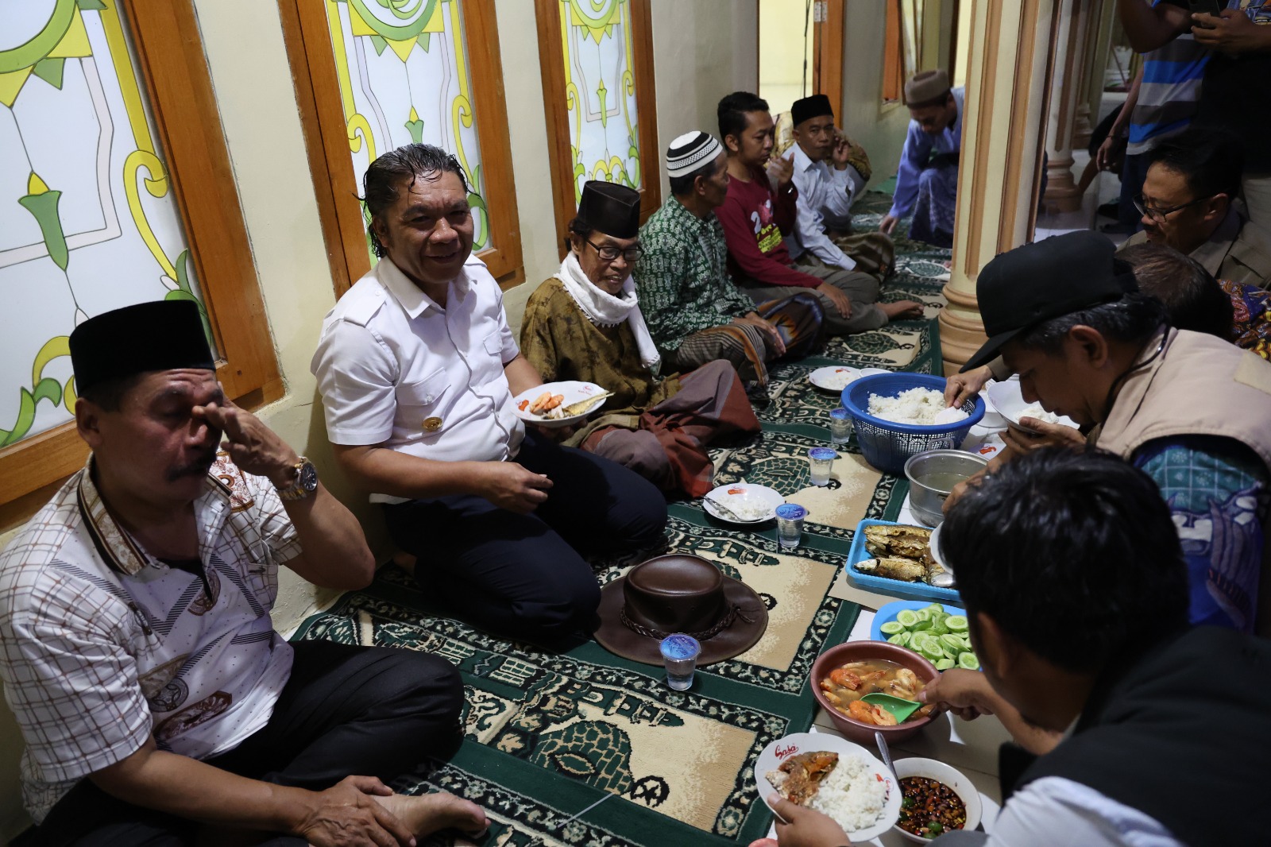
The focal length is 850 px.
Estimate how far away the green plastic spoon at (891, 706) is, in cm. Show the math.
Edge pixels: (860, 699), (913, 712)
True size across the line of sight ≈ 14.1 cm
Size in pixels = √((913 − 860)² + (712 − 699)²) = 55 px
Depth = focal length × true size ÷ size in pixels = 850 × 14.1 ÷ 55 = 217.9 cm
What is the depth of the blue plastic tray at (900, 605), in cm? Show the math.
Edge pixels: (870, 638), (963, 609)
True size across the line of sight ≈ 30.1 cm
Size in pixels = √((963 − 870)² + (638 − 609)²) = 97 px
Depth = focal length × true size ÷ size in pixels = 850 × 30.1 ÷ 97 = 263.8 cm
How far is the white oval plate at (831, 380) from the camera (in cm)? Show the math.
Edge pixels: (808, 375), (861, 375)
True size across the line of sight ≈ 28.8 cm
Size in pixels = 861 − 808 = 53 px
Depth = focal length × true size ÷ size in pixels = 850 × 28.8 ÷ 53 = 461.9 cm
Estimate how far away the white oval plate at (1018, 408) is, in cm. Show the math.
Edge pixels: (989, 382), (1079, 425)
True size across the line of sight ≈ 44.7 cm
Size in pixels = √((1079 − 989)² + (425 − 382)²) = 100 px
Depth = focal length × true size ÷ size in pixels = 850 × 44.7 ÷ 100 = 379.9 cm
